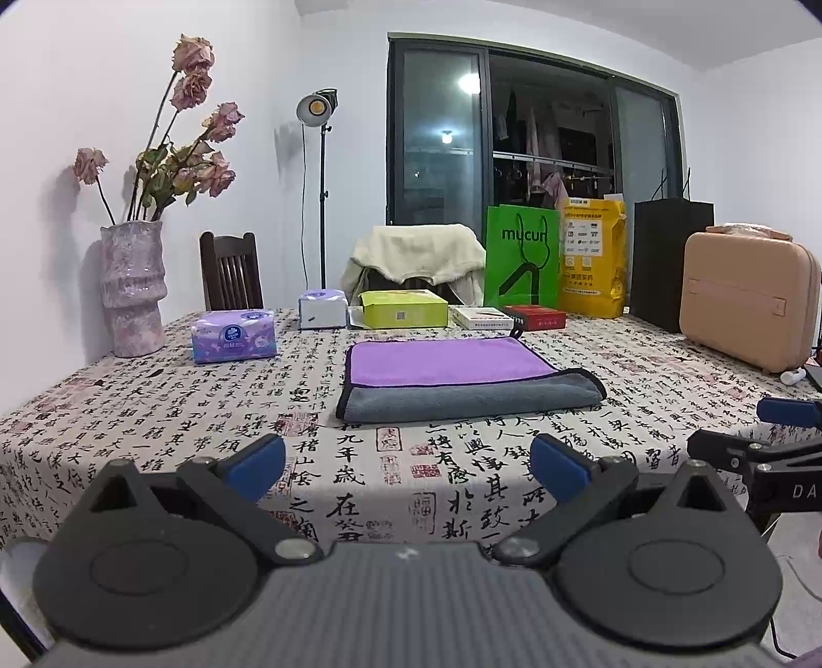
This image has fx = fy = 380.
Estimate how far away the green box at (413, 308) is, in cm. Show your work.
True size ≈ 17.0 cm
Endpoints: (363, 310), (447, 308)
Size in pixels = √((447 − 363)² + (310 − 308)²) = 84 px
Distance from the camera = focal length × true size / size in pixels = 380 × 17.0 / 84 = 76.9 cm
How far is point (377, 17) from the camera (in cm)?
183.5
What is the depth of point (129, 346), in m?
0.548
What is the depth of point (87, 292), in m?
0.507
